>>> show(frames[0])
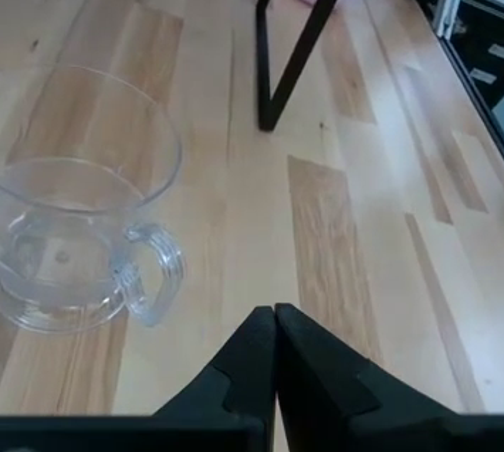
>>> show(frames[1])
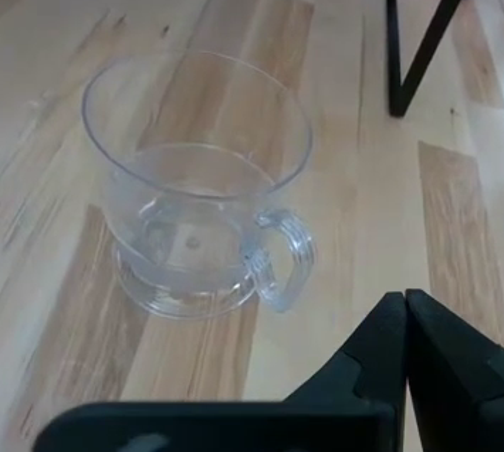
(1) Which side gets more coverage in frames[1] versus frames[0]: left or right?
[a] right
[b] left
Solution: [b]
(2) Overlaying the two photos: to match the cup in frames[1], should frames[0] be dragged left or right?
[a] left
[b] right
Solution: [b]
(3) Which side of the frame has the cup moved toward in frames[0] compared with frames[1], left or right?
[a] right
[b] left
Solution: [b]
